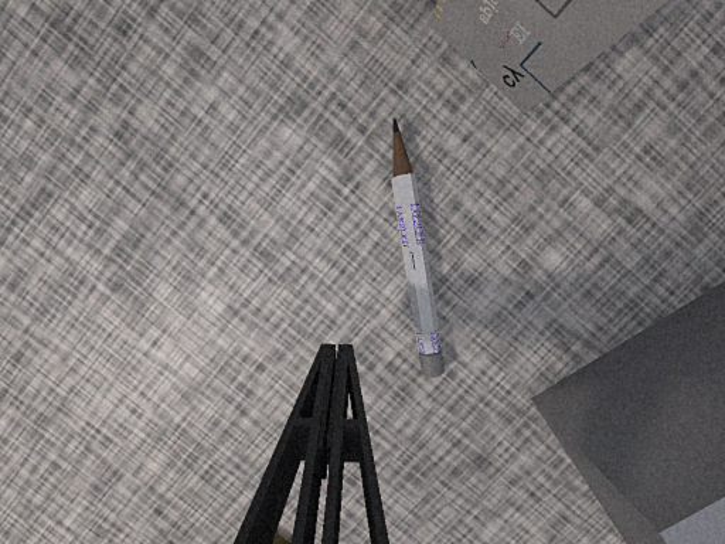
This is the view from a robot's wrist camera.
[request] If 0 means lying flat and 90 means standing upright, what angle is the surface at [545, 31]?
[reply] 90 deg
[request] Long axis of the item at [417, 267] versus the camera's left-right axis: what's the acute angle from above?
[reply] 80 deg
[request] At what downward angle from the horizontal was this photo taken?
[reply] 83 deg
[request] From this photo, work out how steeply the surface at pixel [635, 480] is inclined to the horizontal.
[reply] 90 deg
